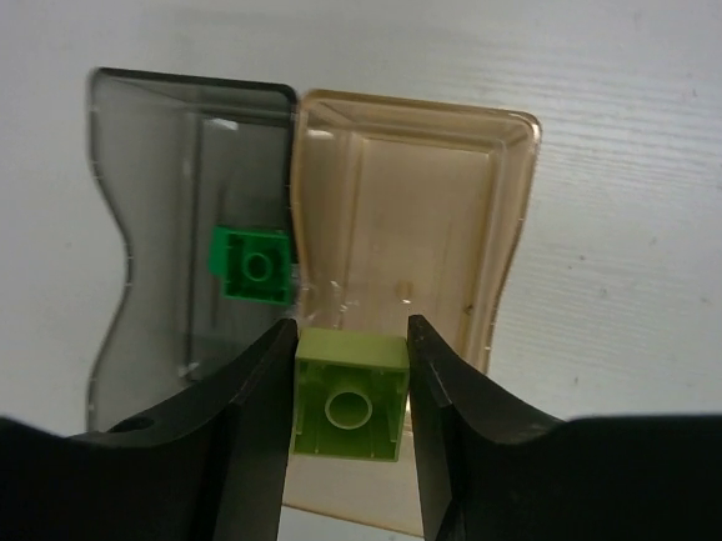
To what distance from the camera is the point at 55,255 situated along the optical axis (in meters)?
0.271

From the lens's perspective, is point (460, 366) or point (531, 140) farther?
point (531, 140)

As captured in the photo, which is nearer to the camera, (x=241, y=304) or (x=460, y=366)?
(x=460, y=366)

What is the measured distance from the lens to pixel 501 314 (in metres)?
0.233

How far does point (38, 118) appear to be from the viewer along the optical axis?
25.7 centimetres

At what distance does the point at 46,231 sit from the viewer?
0.269m

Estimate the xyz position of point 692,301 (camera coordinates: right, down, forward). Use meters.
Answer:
(0.148, 0.014, 0.216)

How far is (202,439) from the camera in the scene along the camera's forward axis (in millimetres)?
65

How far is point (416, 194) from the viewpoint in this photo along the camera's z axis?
229 millimetres

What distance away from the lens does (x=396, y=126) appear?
22.1 cm

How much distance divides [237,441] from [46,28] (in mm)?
264

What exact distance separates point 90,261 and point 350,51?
0.176m

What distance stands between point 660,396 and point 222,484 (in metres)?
0.224

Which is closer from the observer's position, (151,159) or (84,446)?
(84,446)

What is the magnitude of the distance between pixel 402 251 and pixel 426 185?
33 mm

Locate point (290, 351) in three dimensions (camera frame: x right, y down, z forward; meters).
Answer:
(-0.018, 0.020, 0.126)

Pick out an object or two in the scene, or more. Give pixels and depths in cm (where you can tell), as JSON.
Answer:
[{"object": "smoky grey container", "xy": [116, 210], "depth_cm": 20.2}, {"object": "dark green brick", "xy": [257, 264], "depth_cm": 22.9}, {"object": "pale yellow-green brick", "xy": [352, 397], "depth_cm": 13.4}, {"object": "pale orange container", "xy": [517, 199]}]

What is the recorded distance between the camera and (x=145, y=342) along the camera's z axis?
0.234m
